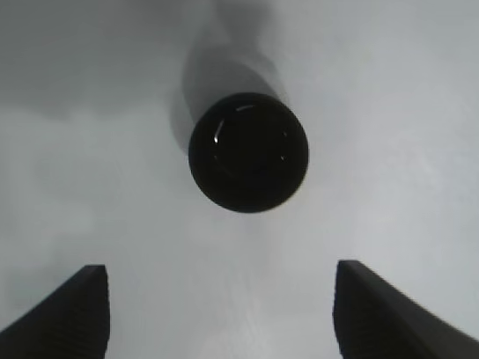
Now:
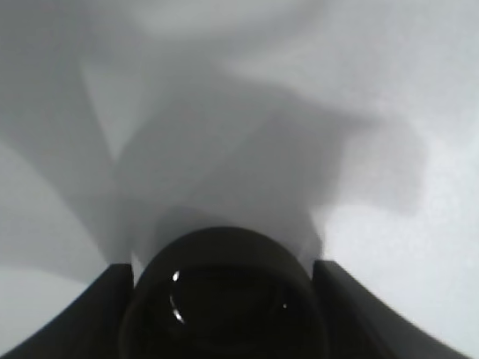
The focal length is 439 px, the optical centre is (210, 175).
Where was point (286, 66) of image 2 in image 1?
[281, 4]
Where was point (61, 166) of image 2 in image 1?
[143, 67]
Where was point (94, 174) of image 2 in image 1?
[163, 73]
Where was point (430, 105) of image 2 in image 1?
[367, 28]
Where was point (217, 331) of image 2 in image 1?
[235, 173]
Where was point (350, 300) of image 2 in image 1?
on the gripper
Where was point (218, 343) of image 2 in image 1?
[236, 181]
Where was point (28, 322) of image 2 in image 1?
[114, 175]
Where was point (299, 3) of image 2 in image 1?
out of view
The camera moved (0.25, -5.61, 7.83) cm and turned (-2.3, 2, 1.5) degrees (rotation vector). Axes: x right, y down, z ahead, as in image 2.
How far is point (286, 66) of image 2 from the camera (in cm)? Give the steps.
Same point in image 1: (281, 4)
Lens distortion: small
With the camera's turn undone = (281, 4) rotated by (2.3, -2, -1.5) degrees = (262, -17)
Parallax in y = -17 - 66 = -83 px
Pixels from centre = -17 - 175 = -192 px
Depth = (focal length * move down - pixels from centre * move ahead) / parallax = (439 * (-5.61) - (-192) * 7.83) / (-83) = (-2462.79 - (-1503.36)) / (-83) = -959.43 / (-83) = 11.6 cm
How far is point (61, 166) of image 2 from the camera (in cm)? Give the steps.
Same point in image 1: (143, 67)
Lens distortion: small
With the camera's turn undone = (143, 67) rotated by (2.3, -2, -1.5) degrees = (123, 49)
Parallax in y = 49 - 166 = -117 px
Pixels from centre = 49 - 175 = -126 px
Depth = (focal length * move down - pixels from centre * move ahead) / parallax = (439 * (-5.61) - (-126) * 7.83) / (-117) = (-2462.79 - (-986.58)) / (-117) = -1476.21 / (-117) = 12.6 cm
